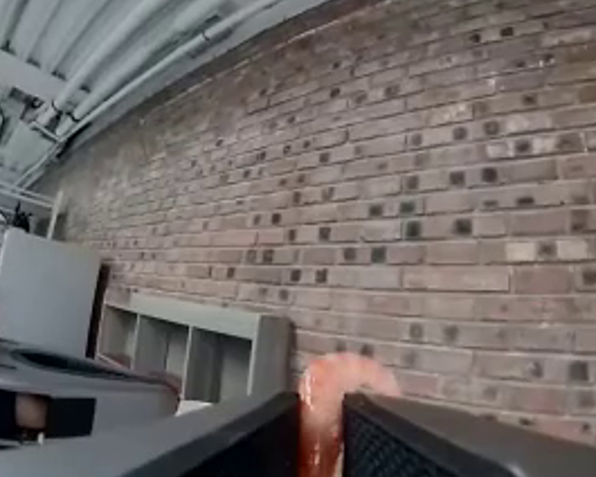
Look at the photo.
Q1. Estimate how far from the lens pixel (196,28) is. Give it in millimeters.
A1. I'd estimate 1389 millimeters.

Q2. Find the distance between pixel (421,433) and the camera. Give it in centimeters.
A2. 8 centimeters.

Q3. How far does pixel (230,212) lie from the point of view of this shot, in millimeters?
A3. Roughly 1191 millimeters from the viewpoint.

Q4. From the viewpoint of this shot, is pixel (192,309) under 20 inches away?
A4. nope

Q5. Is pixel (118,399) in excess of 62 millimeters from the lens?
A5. yep

